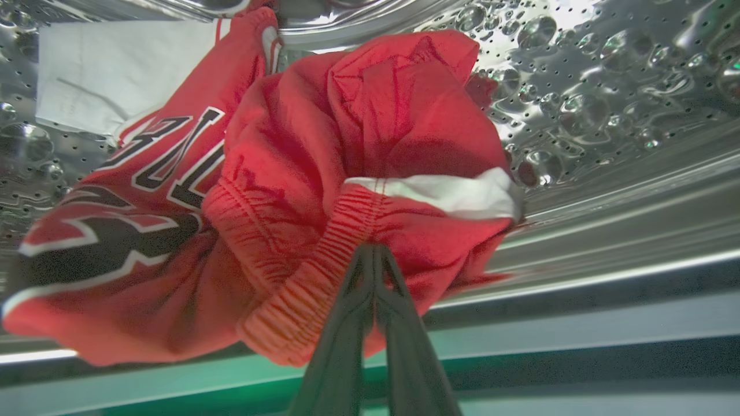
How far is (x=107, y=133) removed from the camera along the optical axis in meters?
0.22

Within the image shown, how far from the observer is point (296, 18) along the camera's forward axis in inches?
11.08

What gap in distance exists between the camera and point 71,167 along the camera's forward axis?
207mm

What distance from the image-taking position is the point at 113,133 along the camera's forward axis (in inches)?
8.62

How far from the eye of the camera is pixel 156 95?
0.24 metres

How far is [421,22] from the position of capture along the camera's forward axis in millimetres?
259

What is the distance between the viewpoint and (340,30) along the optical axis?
0.28 meters

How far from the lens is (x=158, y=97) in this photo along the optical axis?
9.40 inches

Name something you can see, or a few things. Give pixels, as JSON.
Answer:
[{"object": "clothes", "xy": [347, 133]}, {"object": "white sheet", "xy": [115, 70]}]
